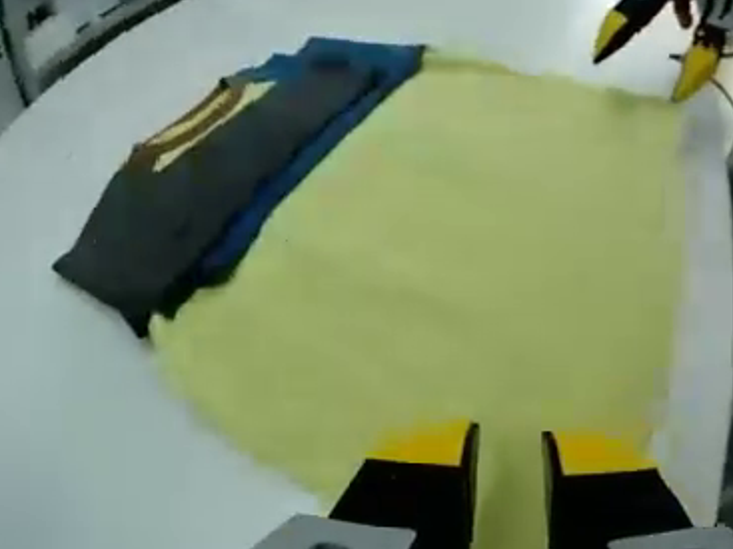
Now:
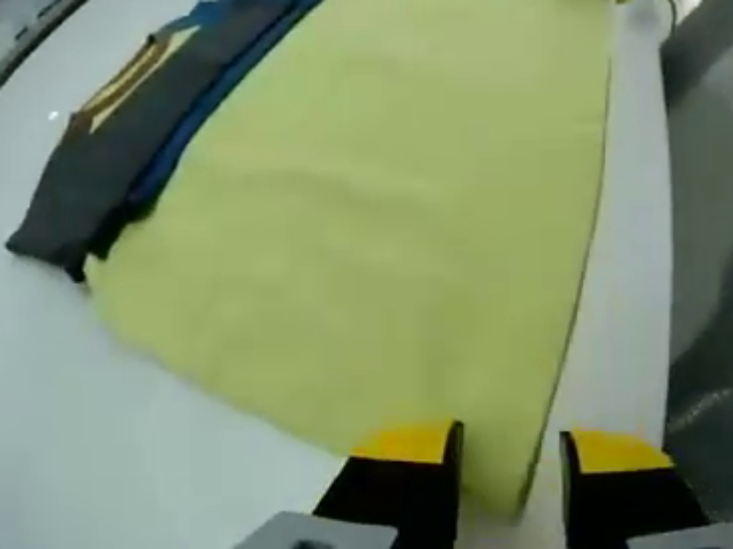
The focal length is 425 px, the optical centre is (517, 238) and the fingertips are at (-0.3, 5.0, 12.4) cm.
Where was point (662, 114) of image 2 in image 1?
[729, 241]
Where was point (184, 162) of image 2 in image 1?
[264, 236]
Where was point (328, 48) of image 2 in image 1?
[414, 138]
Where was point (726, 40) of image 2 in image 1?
out of view
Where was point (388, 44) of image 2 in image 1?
[474, 143]
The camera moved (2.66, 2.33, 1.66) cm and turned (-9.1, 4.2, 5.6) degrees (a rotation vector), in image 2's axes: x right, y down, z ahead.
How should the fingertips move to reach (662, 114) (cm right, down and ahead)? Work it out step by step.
Same point in image 1: (729, 241)
Lens distortion: too large to triangulate
Depth ≈ 23.0 cm
Right of the camera ≈ 8.4 cm
Down from the camera ≈ -7.2 cm
Offset = (right, down, depth) − fingertips = (8.4, -7.2, 23.0) − (-0.3, 5.0, 12.4) = (8.7, -12.2, 10.6) cm
Would closing now pinch that exact spot? no
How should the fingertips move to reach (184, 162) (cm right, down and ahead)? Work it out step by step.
Same point in image 1: (264, 236)
Lens distortion: too large to triangulate
Depth ≈ 18.4 cm
Right of the camera ≈ -18.9 cm
Down from the camera ≈ -4.3 cm
Offset = (right, down, depth) − fingertips = (-18.9, -4.3, 18.4) − (-0.3, 5.0, 12.4) = (-18.6, -9.3, 6.0) cm
Would closing now pinch that exact spot? no
